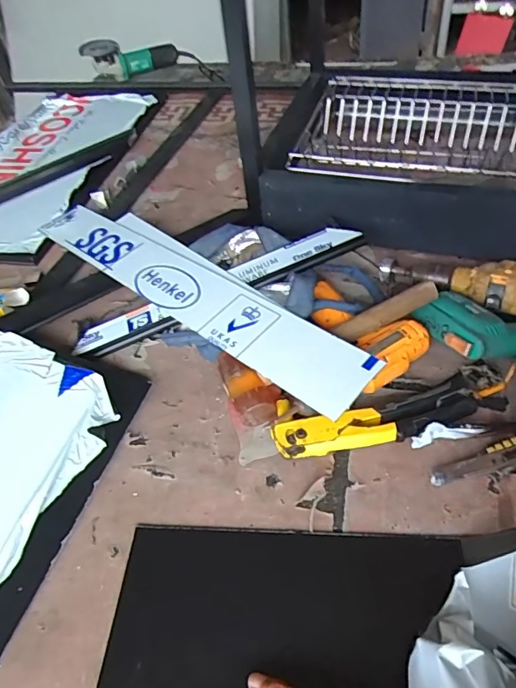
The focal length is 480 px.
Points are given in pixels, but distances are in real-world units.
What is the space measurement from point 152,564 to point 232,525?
8.8 centimetres

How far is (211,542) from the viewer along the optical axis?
1.600 feet

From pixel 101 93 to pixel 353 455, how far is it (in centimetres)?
123.9

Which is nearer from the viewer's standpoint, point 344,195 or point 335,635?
point 335,635

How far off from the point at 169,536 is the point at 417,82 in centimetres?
86.5

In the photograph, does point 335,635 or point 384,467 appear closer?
point 335,635

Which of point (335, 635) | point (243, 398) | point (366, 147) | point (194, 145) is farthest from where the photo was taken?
point (194, 145)

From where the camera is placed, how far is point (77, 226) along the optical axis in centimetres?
83.8

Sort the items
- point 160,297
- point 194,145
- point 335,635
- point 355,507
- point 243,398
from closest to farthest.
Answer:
point 335,635 → point 355,507 → point 243,398 → point 160,297 → point 194,145

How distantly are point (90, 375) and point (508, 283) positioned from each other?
1.787 ft

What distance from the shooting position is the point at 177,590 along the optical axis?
0.458 m

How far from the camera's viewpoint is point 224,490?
527 mm

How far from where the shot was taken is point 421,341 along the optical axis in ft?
1.935

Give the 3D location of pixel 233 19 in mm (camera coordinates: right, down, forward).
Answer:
(-35, -459, 673)

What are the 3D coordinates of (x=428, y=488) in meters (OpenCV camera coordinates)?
(0.181, 0.153, 0.505)

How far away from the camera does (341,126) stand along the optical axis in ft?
3.046

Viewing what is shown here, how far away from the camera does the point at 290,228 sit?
73.8cm

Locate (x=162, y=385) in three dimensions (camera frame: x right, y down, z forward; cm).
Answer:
(-12.7, 5.5, 63.1)

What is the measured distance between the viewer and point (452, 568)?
445mm

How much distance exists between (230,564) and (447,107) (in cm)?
83.5

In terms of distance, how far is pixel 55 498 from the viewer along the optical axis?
523 millimetres

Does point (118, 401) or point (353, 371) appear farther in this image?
point (118, 401)

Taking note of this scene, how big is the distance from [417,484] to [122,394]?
0.370 metres
